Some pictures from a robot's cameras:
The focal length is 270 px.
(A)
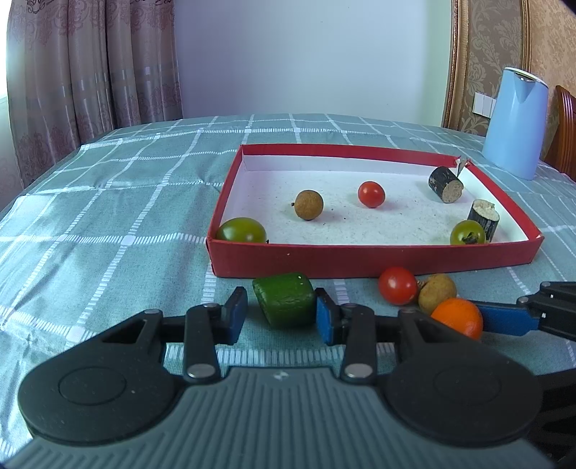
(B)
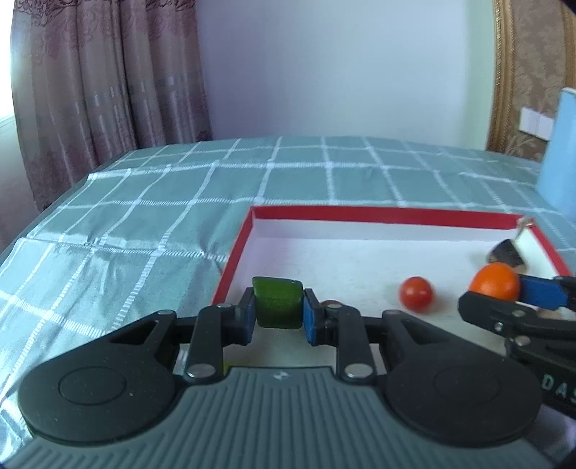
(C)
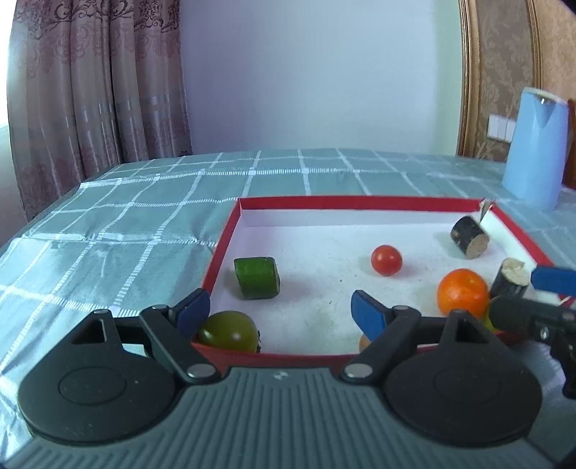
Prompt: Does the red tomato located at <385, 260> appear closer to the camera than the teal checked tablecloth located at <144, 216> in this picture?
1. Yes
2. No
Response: 1.

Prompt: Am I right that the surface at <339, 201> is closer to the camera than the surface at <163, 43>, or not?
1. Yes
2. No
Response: 1.

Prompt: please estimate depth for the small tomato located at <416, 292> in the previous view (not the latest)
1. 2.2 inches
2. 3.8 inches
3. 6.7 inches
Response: 3.

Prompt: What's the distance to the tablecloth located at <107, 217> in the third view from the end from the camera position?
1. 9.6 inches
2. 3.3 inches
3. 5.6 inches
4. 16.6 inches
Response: 1.

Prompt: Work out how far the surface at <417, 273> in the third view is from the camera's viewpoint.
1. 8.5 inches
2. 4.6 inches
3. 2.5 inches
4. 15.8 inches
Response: 1.

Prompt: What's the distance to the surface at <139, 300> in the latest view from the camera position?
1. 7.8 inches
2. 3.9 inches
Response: 1.

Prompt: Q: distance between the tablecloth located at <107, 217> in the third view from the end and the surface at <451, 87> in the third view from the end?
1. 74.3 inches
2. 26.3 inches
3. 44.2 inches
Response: 3.

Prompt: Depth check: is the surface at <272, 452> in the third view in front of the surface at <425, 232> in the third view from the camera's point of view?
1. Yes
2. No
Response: 1.

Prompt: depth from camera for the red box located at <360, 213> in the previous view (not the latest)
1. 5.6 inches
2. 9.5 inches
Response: 2.

